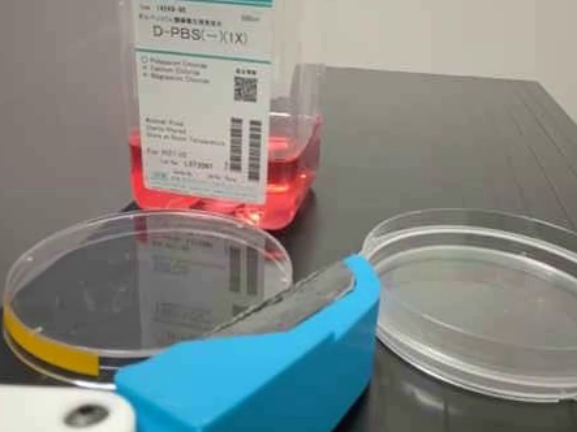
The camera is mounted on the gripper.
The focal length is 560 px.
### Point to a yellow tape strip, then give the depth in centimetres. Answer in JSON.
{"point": [41, 342], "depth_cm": 16.4}

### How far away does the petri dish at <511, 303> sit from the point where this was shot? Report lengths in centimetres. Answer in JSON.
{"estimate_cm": 20.4}

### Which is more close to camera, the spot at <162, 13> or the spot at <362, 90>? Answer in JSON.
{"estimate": "spot at <162, 13>"}

